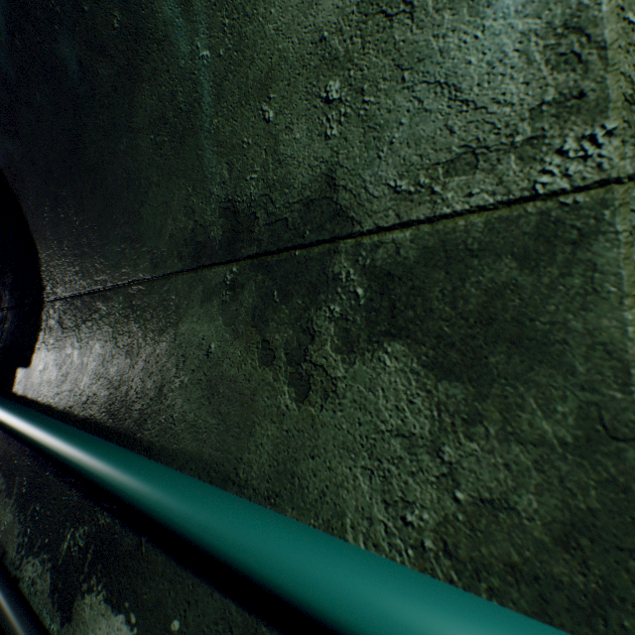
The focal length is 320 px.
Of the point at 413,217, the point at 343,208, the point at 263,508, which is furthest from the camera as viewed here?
the point at 343,208

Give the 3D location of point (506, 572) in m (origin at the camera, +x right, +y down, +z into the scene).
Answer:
(0.25, 0.34, 0.43)

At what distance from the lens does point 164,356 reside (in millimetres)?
1036

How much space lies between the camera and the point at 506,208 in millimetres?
527

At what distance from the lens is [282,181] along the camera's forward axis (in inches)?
32.7

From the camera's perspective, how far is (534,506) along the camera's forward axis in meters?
0.43

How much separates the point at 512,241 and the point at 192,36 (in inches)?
44.2

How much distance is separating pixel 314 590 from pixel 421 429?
0.91ft

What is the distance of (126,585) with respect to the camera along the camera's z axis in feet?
2.72

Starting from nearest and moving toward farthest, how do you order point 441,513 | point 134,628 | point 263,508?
point 441,513
point 263,508
point 134,628

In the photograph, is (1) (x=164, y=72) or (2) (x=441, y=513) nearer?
(2) (x=441, y=513)

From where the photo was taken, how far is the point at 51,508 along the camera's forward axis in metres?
1.18

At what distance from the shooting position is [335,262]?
2.33ft

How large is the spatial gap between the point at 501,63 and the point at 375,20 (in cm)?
30

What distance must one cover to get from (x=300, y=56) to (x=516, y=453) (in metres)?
0.96

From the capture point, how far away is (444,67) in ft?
1.97

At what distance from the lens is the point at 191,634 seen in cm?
67

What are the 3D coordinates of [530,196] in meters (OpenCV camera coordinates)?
(0.34, -0.19, 0.51)

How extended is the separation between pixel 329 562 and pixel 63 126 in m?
2.10

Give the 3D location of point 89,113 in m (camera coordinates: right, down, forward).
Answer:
(-1.00, -0.90, 1.39)

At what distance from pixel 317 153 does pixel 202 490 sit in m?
0.80

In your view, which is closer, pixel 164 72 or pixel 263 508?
pixel 263 508

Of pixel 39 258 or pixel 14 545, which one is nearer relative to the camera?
pixel 14 545
